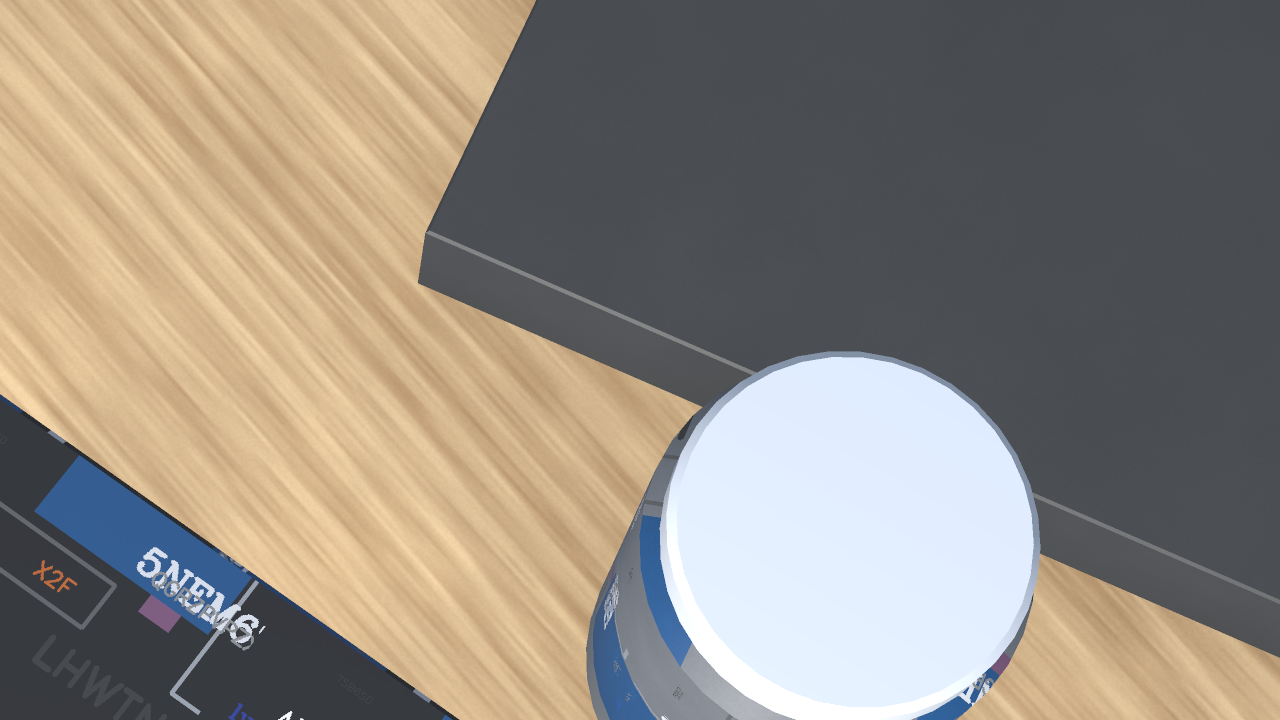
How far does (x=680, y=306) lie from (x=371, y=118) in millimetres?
110

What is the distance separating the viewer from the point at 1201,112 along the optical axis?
78.8cm

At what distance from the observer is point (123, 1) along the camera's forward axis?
803mm

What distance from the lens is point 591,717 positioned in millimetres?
757

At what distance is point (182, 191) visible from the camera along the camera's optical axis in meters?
0.79

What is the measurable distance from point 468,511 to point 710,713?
140 millimetres

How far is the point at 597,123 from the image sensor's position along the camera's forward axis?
0.77 meters

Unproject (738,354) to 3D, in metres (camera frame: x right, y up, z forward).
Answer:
(0.025, 0.001, 0.750)

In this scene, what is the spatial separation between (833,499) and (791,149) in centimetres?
15.9

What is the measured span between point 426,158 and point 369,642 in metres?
0.14

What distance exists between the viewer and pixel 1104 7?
31.28 inches

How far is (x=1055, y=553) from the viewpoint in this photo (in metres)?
0.78

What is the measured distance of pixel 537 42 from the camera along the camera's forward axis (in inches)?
30.35

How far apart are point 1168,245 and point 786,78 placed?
110 millimetres

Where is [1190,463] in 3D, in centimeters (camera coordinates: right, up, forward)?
(14.1, -2.7, 75.6)

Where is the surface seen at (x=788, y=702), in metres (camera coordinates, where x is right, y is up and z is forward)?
(0.031, -0.073, 0.623)

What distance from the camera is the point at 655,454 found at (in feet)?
2.56

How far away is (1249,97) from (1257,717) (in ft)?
0.54
